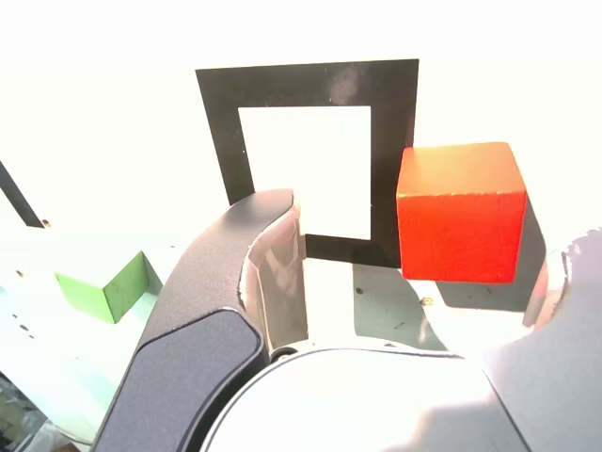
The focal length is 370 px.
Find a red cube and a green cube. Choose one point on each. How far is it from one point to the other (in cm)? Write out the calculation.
Red cube: at (461, 193), depth ≈ 12.0 cm
Green cube: at (107, 301), depth ≈ 23.8 cm
Offset across the image ≈ 18.8 cm
Depth offset = 23.8 - 12.0 = 11.8 cm
Distance = √(offset across the image² + depth offset²) = √(18.8² + 11.8²) = 22.2 cm
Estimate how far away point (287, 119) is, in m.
0.17
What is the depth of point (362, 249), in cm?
19.8
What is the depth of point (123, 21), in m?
0.16
